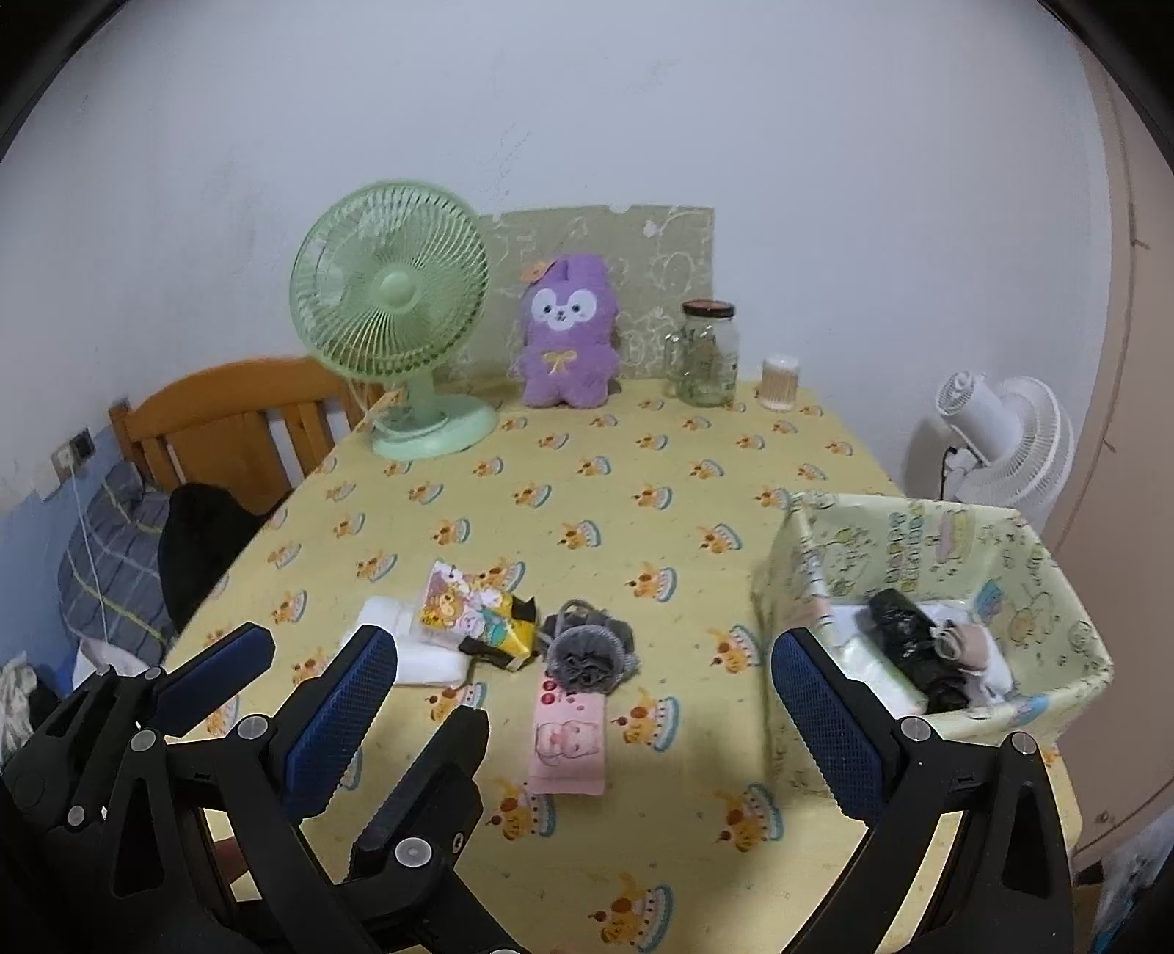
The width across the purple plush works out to 119 mm.
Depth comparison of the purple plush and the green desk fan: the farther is the purple plush.
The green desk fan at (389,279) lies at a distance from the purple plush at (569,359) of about 272 mm.
